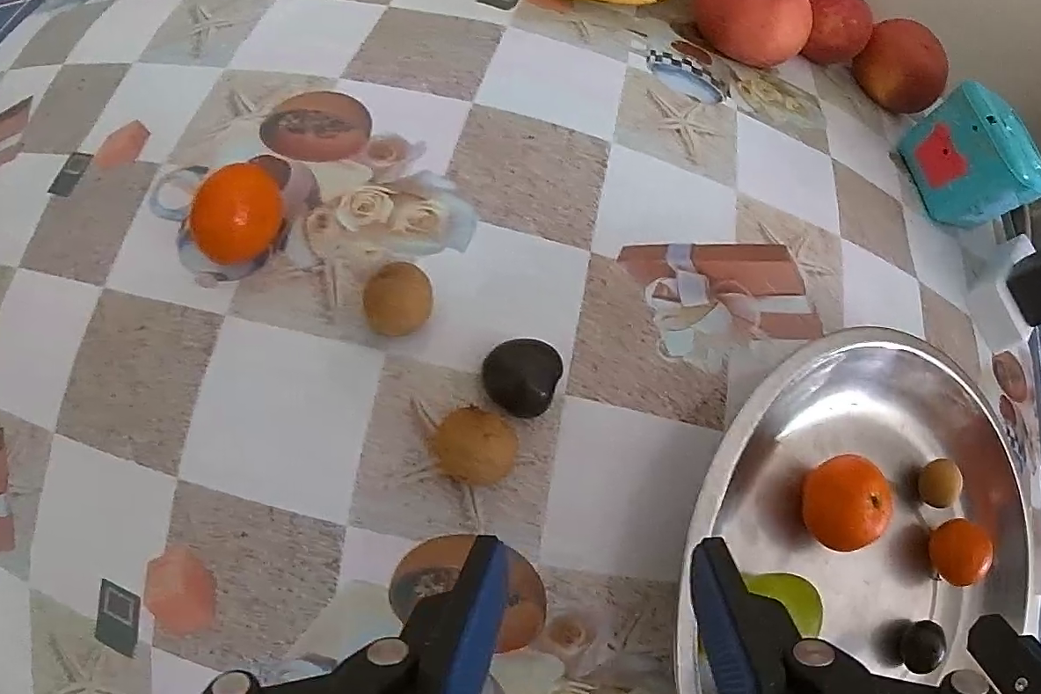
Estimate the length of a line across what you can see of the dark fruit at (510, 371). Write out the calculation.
Physical span ≈ 2.5 cm
Endpoints: (484, 361), (555, 389)
Span in the image = √((555 - 484)² + (389 - 361)²) = 76 px
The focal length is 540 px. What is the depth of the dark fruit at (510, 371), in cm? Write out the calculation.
Distance = focal length × physical span / span in the image = 540 × 2.5 / 76 = 17.8 cm
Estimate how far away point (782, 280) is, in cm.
24.2
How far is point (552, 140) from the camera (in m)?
0.219
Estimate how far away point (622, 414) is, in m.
0.202
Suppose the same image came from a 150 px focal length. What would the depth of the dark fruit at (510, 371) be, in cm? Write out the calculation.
Distance = focal length × physical span / span in the image = 150 × 2.5 / 76 = 4.9 cm
